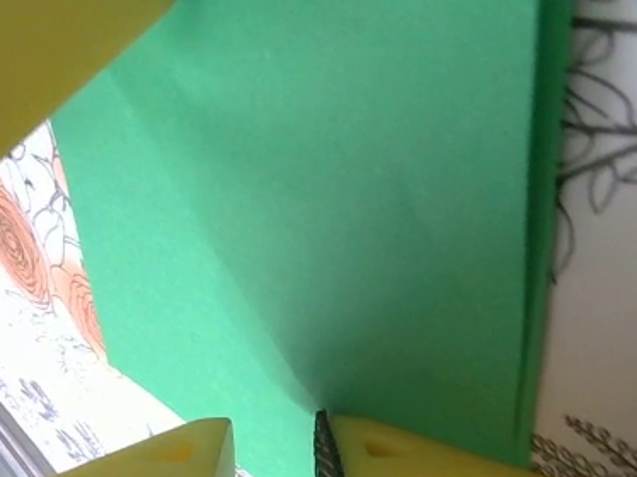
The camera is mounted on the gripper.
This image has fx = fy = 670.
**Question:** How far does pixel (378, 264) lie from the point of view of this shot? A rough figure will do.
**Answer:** 3 inches

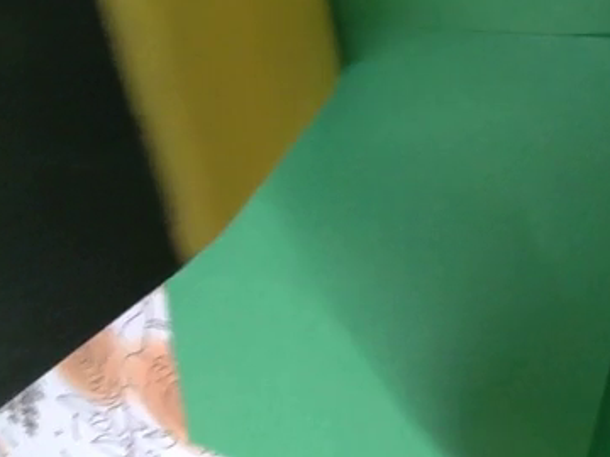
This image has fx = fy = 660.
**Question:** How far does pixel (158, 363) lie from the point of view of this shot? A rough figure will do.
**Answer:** 6 inches

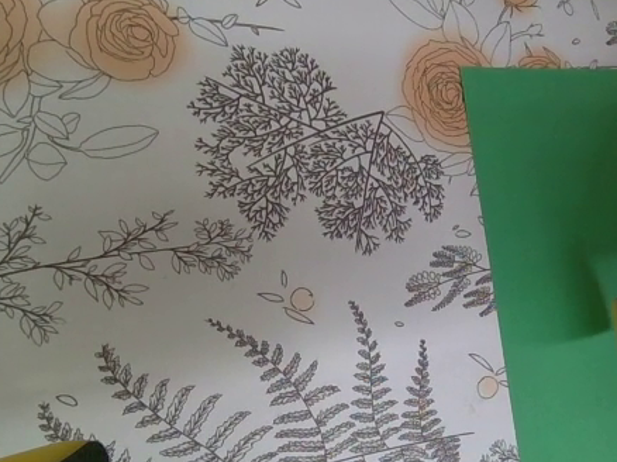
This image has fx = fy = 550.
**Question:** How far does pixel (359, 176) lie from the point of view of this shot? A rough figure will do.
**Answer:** 7 inches

